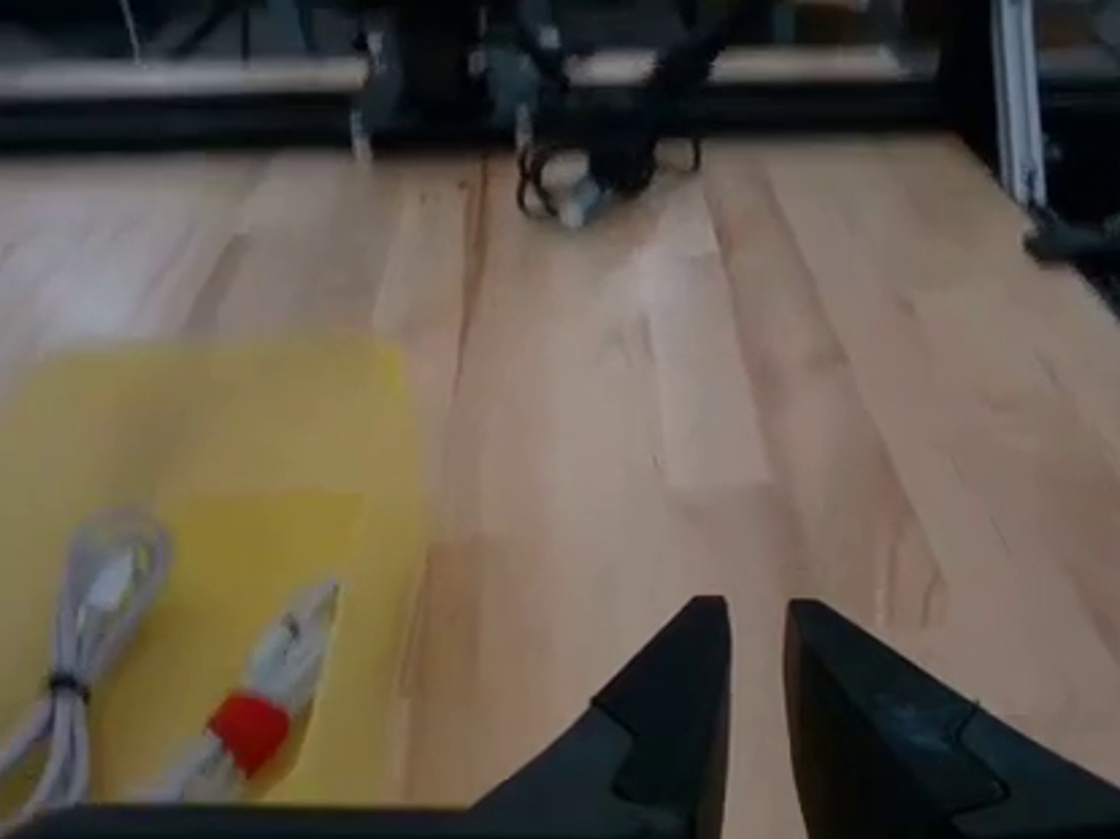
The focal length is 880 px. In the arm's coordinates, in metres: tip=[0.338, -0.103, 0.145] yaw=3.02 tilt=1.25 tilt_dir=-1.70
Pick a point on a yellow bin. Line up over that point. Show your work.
Yellow bin: pixel (239, 437)
Spot straight below the gripper: below the picture
Offset right in the picture ≈ -0.177 m
Offset up in the picture ≈ 0.197 m
Picture right, in the arm's axes = (cos(yaw), sin(yaw)) = (cos(3.02), sin(3.02)) = (-0.993, 0.121)
Picture up, in the arm's axes = (-sin(yaw), cos(yaw)) = (-0.121, -0.993)
Move = offset right * picture right + offset up * picture up = -0.177 * (-0.993, 0.121) + 0.197 * (-0.121, -0.993) = (0.152, -0.217) m
New position = tip + move = (0.338, -0.103) + (0.152, -0.217) = (0.490, -0.320) m
Length of the move = sqrt(0.152^2 + (-0.217)^2) = 0.265 m
Lined up before moving (within 0.02 m)? 0.265 >= 0.02, so no
